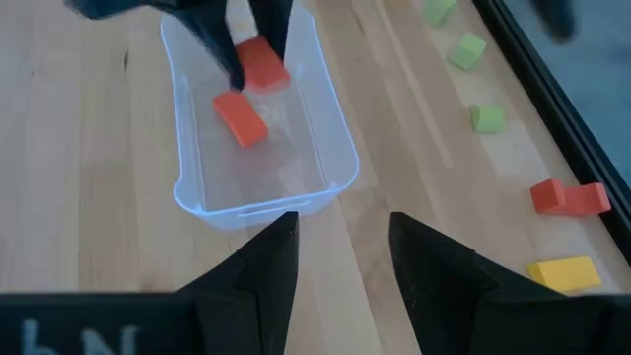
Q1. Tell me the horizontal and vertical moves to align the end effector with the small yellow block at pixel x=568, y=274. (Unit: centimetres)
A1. It needs 23.9 cm to the right and 14.2 cm down.

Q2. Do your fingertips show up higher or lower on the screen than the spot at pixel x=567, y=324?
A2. In the image, the fingertips appear higher than the spot at pixel x=567, y=324.

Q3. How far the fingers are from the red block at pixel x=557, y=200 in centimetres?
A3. approx 32.8 cm

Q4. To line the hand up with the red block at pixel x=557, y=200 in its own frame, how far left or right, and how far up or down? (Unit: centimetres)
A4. The in-plane displacement from the gripper axis to the red block at pixel x=557, y=200 amounts to 24.2 cm to the right and 8.2 cm down.

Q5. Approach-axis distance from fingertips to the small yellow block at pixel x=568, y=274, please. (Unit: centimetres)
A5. About 16.3 cm along the axis.

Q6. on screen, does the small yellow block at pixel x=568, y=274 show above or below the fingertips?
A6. In the picture, the small yellow block at pixel x=568, y=274 is below the fingertips.

